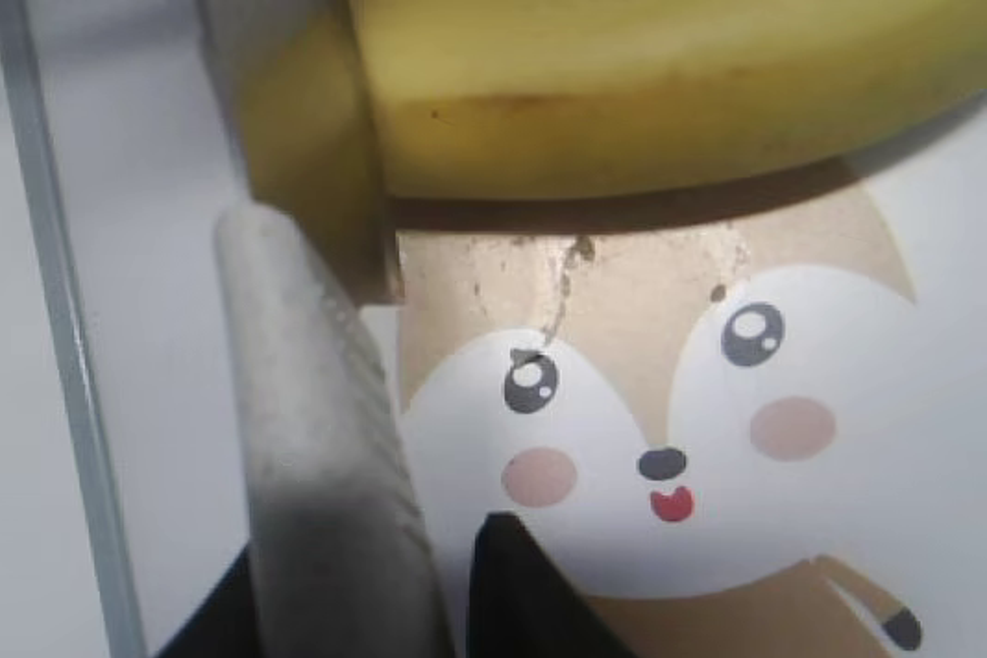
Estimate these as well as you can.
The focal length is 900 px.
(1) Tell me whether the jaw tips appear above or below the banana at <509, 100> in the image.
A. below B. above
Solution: A. below
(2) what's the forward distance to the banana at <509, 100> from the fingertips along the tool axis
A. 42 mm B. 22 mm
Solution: A. 42 mm
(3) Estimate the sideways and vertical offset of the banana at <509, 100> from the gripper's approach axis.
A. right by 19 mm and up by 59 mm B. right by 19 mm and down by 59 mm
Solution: A. right by 19 mm and up by 59 mm
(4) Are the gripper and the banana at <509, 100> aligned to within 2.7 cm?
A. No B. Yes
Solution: A. No
